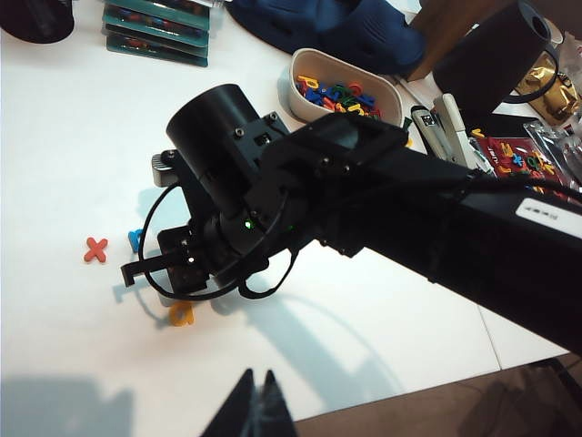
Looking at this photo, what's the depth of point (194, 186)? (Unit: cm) 34 cm
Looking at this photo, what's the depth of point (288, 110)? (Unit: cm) 61 cm
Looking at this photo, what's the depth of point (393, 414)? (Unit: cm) 126 cm
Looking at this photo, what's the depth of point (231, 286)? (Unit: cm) 36 cm
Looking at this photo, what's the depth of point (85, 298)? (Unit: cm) 39 cm
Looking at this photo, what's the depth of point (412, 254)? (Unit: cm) 19 cm
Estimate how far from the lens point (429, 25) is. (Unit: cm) 69 cm
